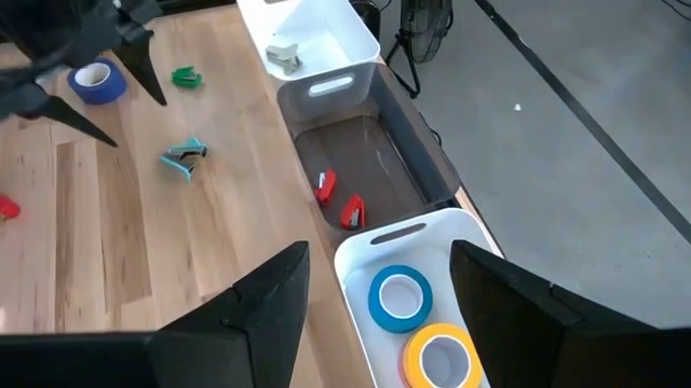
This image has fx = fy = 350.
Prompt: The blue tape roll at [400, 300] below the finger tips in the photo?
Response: Yes.

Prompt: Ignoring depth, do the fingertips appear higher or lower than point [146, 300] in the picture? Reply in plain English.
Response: The fingertips are higher in the picture.

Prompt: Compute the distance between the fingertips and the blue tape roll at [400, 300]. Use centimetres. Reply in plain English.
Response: About 25.0 centimetres straight-line.

